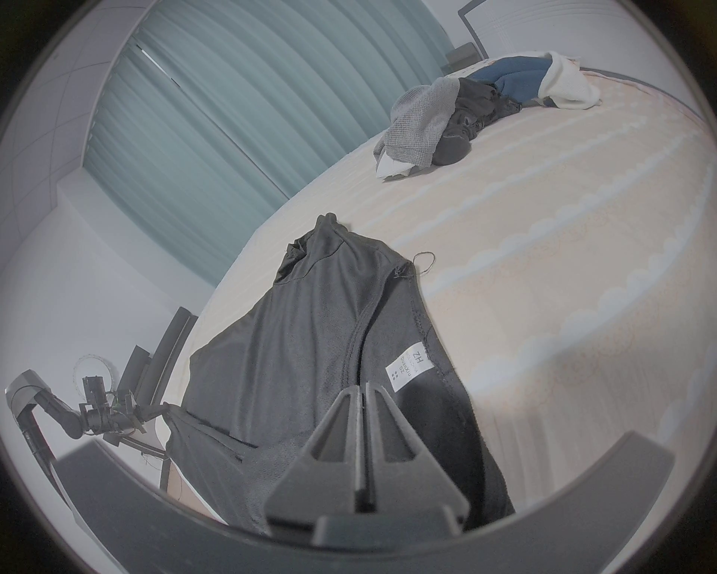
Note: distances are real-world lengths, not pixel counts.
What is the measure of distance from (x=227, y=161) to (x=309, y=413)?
6.127ft

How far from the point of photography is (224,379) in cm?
25.8

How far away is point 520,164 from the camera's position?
0.526ft

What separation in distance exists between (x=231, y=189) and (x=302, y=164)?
0.692 metres

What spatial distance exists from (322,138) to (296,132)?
19.8 cm

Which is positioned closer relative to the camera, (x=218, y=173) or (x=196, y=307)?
(x=218, y=173)

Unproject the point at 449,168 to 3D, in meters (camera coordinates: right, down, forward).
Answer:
(0.137, -0.177, 0.245)

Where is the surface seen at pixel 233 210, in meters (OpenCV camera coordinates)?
(-1.163, -0.715, 1.546)

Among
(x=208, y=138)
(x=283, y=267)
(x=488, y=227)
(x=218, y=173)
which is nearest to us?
(x=488, y=227)

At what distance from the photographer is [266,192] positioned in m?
1.449

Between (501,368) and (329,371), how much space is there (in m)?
0.125

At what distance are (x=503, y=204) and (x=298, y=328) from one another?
0.827ft

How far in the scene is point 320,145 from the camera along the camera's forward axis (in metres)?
1.210

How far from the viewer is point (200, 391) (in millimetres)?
291

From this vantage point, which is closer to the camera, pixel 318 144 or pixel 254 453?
pixel 254 453

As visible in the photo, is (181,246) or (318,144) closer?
(318,144)

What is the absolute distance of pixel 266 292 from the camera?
0.368 meters

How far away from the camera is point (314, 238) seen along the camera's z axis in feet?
1.074

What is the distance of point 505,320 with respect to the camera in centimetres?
10.0

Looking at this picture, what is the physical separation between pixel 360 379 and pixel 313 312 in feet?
0.333

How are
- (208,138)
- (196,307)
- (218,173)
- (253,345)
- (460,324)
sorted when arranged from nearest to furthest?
(460,324) < (253,345) < (208,138) < (218,173) < (196,307)

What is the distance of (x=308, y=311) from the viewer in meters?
0.224

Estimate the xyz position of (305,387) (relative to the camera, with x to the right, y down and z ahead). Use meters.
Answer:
(-0.047, 0.089, 0.157)
